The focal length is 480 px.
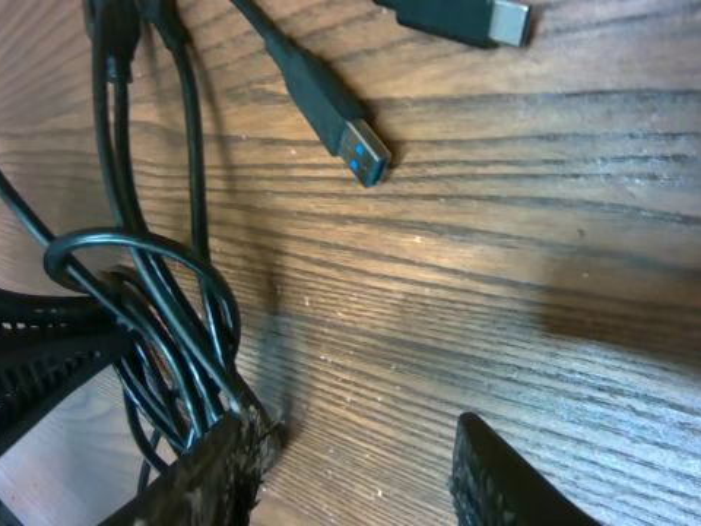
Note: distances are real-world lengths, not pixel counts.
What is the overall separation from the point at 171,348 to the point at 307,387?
0.156 ft

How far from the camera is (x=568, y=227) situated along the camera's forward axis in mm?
99

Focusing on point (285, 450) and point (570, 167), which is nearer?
point (570, 167)

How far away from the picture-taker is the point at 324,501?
18.1cm

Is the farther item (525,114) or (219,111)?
(219,111)

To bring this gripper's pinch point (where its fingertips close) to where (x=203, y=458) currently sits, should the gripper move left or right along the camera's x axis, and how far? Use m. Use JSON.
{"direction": "left", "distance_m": 0.024}

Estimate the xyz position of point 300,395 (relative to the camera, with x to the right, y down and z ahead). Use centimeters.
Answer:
(-1.8, 4.8, 17.1)

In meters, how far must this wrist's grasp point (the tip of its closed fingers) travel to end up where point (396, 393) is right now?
0.050

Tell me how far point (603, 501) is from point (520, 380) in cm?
3.4

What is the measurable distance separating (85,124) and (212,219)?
0.089 m

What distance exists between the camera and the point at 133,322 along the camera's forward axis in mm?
167

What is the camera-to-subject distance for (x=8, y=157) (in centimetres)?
27.7

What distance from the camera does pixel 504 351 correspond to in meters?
0.117

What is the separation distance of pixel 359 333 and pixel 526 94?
3.21 inches

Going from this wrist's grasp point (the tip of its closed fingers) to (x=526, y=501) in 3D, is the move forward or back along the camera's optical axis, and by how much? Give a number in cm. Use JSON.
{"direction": "back", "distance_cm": 3.5}

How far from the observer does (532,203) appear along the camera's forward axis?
0.103 metres

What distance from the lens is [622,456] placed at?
10.6 centimetres

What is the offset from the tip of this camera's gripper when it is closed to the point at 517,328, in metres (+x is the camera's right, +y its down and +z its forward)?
(0.038, -0.019, 0.018)

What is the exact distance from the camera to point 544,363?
111 millimetres

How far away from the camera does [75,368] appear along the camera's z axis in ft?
0.671

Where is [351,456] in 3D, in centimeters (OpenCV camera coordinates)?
(0.0, 6.7, 16.4)

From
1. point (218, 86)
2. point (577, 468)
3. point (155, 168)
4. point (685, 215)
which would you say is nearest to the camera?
point (685, 215)

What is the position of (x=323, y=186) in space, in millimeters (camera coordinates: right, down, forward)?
(-8, -22, 138)

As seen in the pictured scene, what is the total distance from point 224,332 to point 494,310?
84mm

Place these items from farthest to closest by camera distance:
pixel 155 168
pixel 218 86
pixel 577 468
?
pixel 155 168, pixel 218 86, pixel 577 468

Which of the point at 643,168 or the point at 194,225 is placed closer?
the point at 643,168

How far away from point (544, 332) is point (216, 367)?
9.2cm
